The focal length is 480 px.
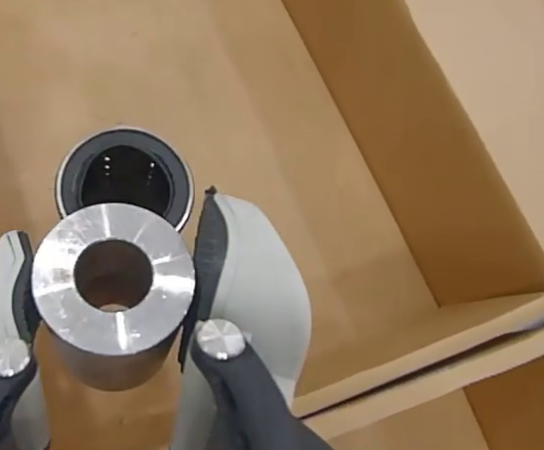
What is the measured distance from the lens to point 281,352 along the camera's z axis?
101mm

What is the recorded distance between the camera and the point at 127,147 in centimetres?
16.8

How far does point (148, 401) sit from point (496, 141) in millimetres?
184

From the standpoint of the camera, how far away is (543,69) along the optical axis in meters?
0.29

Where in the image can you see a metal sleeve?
(147, 291)

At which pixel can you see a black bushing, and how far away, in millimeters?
(126, 179), 173 millimeters

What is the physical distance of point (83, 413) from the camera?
19.8 centimetres

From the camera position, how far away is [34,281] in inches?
3.82

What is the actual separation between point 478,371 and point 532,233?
60 mm

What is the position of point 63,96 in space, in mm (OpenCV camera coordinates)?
(-110, -70, 238)

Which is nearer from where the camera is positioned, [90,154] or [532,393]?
[90,154]

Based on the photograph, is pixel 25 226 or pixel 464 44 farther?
pixel 464 44

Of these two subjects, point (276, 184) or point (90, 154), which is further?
point (276, 184)

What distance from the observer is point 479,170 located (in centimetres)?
22.0

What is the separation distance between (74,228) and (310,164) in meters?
0.18

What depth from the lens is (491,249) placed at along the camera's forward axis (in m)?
0.23

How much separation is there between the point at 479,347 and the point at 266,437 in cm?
14.1

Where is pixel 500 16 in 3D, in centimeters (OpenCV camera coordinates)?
(11.8, -11.0, 28.7)

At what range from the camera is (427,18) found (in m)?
0.23
